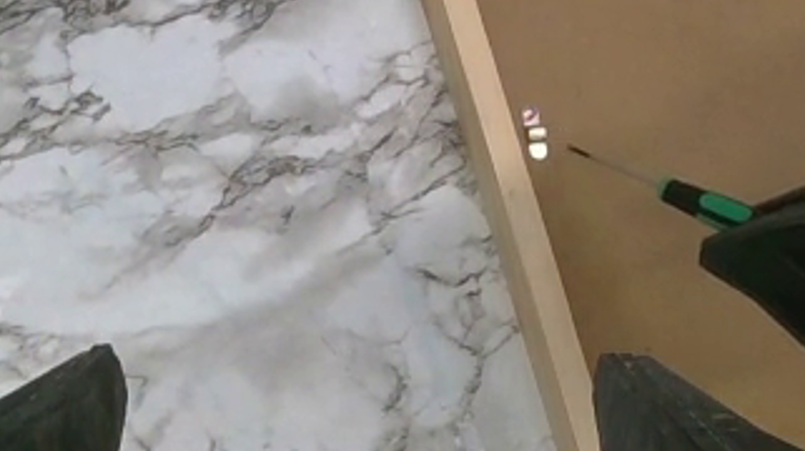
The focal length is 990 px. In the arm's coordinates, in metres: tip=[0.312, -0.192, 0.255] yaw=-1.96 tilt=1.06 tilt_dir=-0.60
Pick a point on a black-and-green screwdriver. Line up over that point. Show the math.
Black-and-green screwdriver: at (715, 209)
Going straight down, the gripper lands at: (174, 392)
Offset right in the picture ≈ 0.184 m
Offset up in the picture ≈ 0.068 m
Picture right, in the arm's axes = (cos(yaw), sin(yaw)) = (cos(-1.96), sin(-1.96)) = (-0.379, -0.925)
Picture up, in the arm's axes = (-sin(yaw), cos(yaw)) = (0.925, -0.379)
Move = offset right * picture right + offset up * picture up = 0.184 * (-0.379, -0.925) + 0.068 * (0.925, -0.379) = (-0.007, -0.196) m
Goal = tip + move = (0.312, -0.192) + (-0.007, -0.196) = (0.305, -0.388) m
Length of the move = sqrt((-0.007)^2 + (-0.196)^2) = 0.196 m
Already lined up (within 0.02 m)? 0.196 >= 0.02, so no
